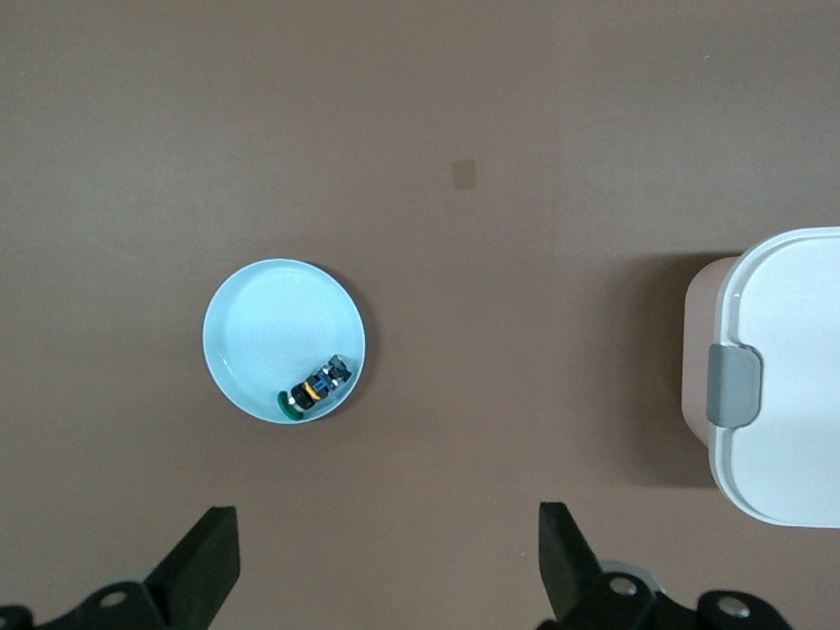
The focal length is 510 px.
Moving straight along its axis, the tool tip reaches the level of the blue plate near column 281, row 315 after 414 millimeters.
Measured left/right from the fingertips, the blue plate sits 151 millimeters to the left.
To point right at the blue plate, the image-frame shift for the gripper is up.
